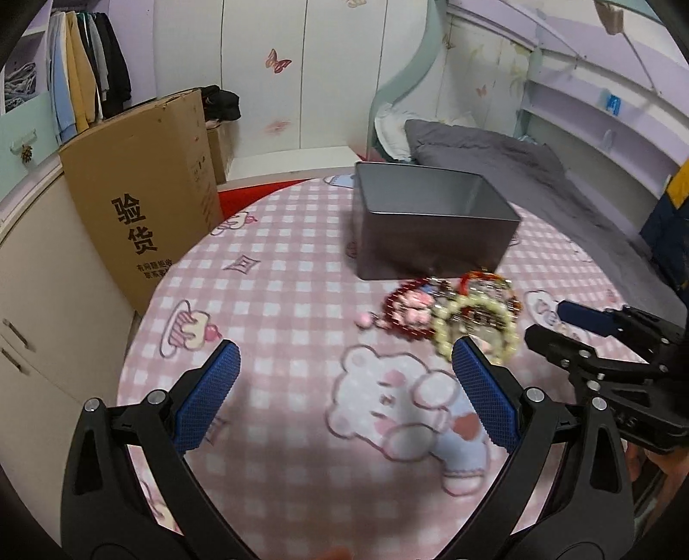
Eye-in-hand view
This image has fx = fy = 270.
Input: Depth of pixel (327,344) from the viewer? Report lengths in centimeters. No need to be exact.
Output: 18
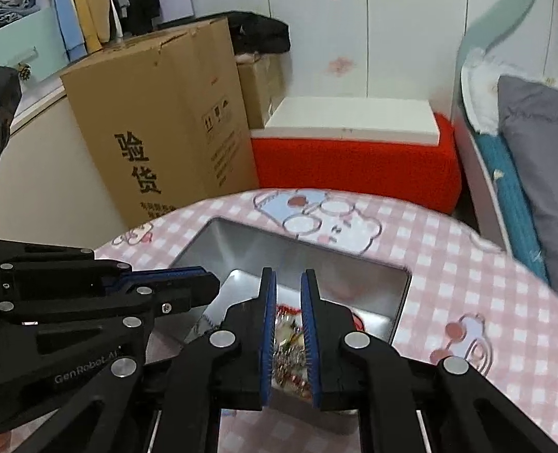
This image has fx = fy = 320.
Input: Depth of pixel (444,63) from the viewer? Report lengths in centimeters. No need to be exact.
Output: 104
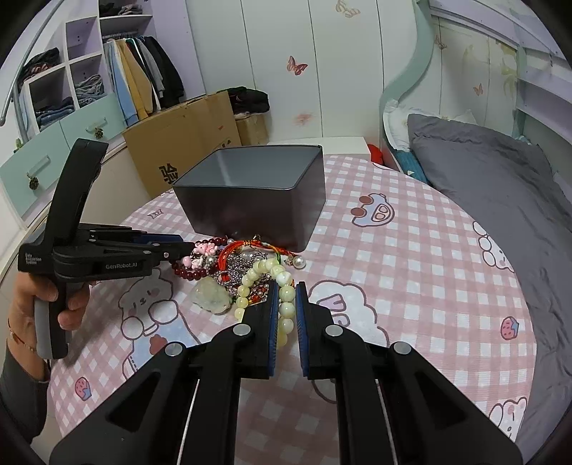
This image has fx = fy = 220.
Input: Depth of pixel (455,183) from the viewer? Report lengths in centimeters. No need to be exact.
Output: 59
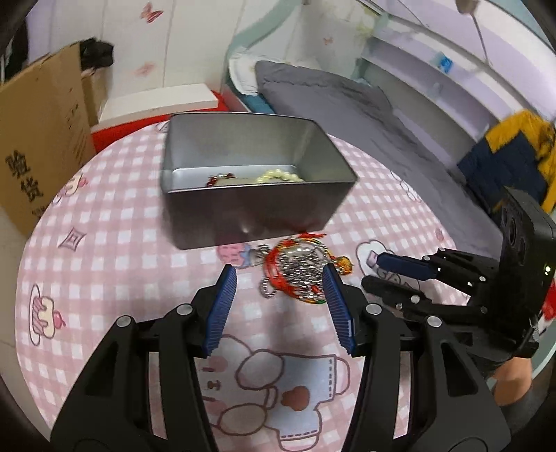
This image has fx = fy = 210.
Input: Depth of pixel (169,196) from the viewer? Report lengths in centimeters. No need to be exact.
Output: 11
